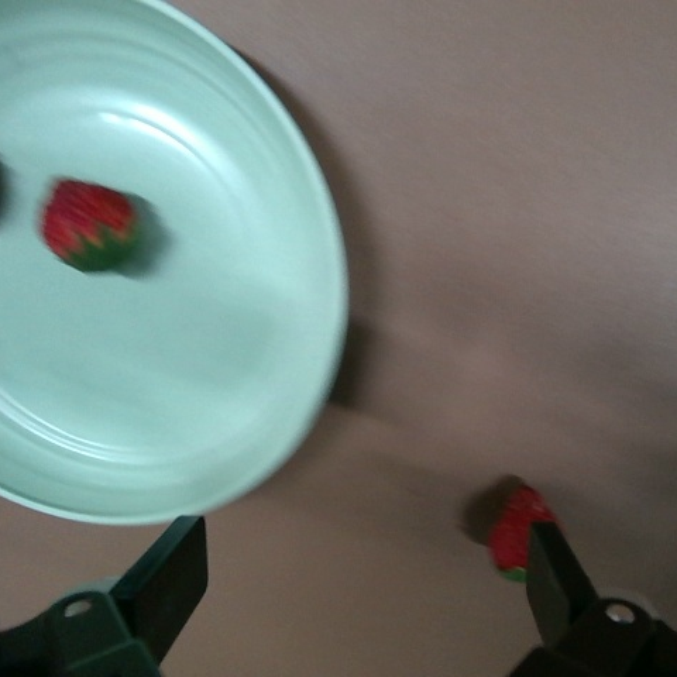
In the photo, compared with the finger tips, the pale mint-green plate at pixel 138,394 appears higher.
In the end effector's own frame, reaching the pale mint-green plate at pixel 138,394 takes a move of 0.100 metres left, 0.036 metres up and 0.067 metres forward.
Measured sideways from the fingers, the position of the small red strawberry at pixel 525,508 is 0.061 metres right.
